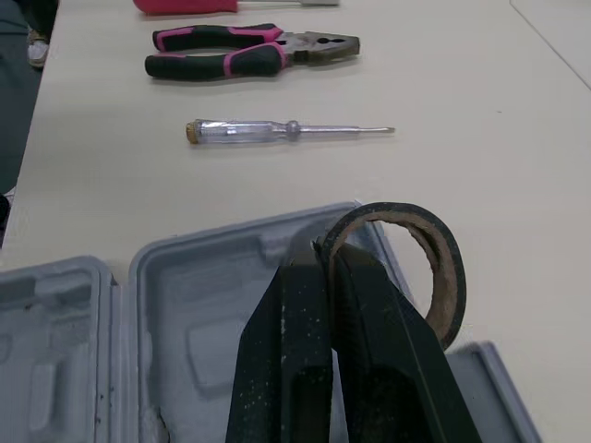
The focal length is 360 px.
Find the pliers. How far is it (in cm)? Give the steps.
Location: (270, 50)
Opposite edges: (157, 53), (359, 48)
Span in pixels = sqrt((359 - 157)^2 + (53 - 48)^2) = 202 px
True span ≈ 15.7 cm
Distance from the camera = focal length * true span / span in pixels = 360 * 15.7 / 202 = 28.0 cm
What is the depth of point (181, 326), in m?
0.160
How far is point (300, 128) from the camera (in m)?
0.227
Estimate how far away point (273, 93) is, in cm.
25.5
